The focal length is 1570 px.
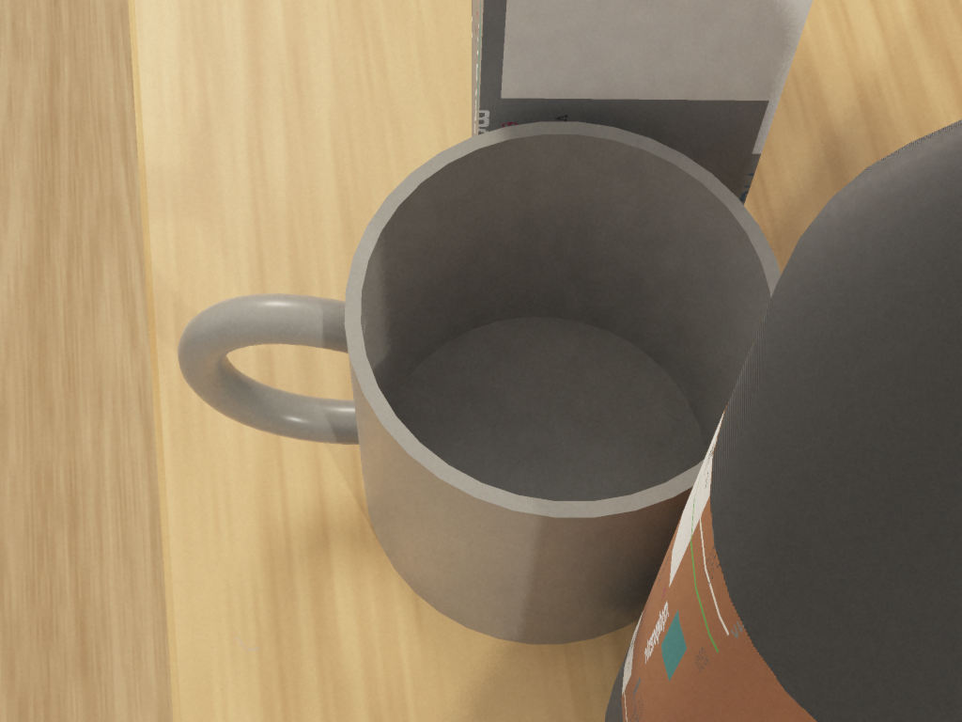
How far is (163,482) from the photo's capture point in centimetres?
36.4

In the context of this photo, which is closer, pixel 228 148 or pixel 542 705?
pixel 542 705

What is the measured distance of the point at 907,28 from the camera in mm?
425

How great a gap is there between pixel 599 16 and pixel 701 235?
2.09 inches

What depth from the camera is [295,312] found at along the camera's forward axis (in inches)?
11.86

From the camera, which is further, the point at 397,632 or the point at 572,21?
the point at 397,632

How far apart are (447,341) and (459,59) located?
0.280 feet

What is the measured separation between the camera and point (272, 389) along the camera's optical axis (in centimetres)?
34.5

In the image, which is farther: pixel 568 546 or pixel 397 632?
pixel 397 632

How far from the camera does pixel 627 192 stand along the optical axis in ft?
1.060

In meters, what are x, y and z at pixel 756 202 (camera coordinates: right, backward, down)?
(0.070, -0.400, -0.040)

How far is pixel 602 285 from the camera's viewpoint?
36.0cm

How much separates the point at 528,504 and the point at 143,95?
0.624ft

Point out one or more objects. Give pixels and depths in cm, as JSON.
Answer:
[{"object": "mug", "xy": [522, 368], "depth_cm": 37.4}]

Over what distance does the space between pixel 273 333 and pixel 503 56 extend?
69 mm

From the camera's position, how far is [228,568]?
35.5 cm

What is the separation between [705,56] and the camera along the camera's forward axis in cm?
30.0

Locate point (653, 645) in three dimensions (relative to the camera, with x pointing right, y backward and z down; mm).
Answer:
(28, -259, 47)
